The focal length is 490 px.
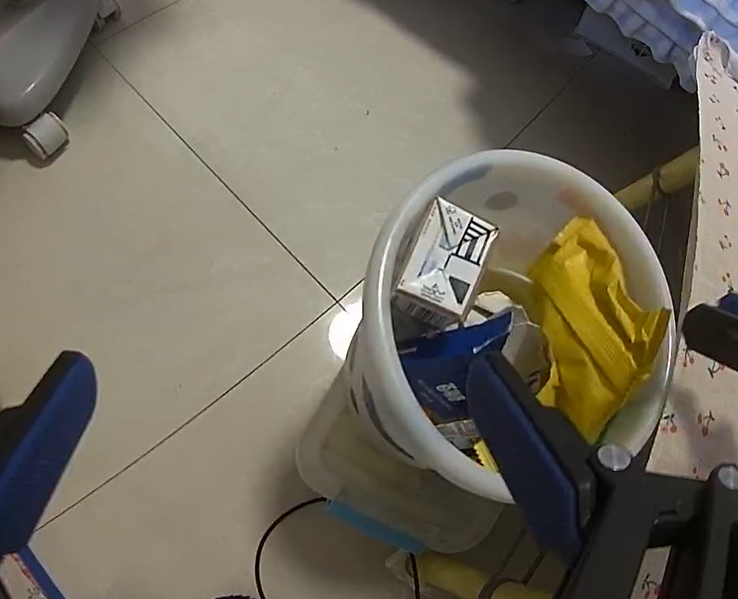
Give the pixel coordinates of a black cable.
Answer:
[258, 563]

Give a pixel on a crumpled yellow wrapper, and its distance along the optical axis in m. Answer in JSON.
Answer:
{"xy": [593, 331], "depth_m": 0.227}

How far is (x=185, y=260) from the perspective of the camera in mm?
530

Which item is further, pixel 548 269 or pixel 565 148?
pixel 565 148

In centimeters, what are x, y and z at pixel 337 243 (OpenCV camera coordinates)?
(-3.7, -6.6, 56.7)

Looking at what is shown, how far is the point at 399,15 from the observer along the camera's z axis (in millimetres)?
734

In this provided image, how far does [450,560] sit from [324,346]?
0.262 m

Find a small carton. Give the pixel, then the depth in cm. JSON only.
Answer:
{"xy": [447, 268], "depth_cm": 21.1}

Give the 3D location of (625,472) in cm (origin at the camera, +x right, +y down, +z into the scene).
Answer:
(4.9, 3.3, 7.8)

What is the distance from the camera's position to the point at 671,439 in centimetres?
21.3

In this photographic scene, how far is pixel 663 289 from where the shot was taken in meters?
0.252

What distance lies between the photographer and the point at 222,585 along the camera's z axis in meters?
0.419

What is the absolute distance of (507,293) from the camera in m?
0.328

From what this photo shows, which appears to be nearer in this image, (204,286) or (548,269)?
(548,269)

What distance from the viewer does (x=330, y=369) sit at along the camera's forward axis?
0.515 m

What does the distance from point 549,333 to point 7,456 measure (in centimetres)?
23.9

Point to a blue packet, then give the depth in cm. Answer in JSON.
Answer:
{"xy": [451, 363], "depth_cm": 23.2}

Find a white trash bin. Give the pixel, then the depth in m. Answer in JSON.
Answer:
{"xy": [458, 473], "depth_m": 0.200}

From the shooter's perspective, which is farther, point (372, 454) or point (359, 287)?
point (359, 287)

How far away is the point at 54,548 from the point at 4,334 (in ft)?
0.856

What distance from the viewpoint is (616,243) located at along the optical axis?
0.891 ft

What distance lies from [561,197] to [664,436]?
0.153m
